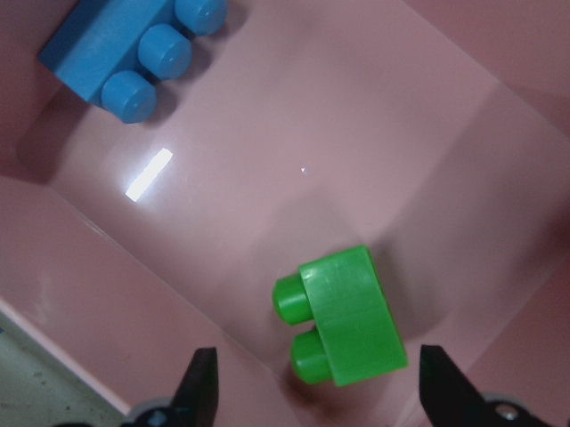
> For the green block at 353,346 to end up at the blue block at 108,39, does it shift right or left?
left
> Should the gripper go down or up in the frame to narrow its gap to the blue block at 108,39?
up
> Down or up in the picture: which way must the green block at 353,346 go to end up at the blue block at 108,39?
up
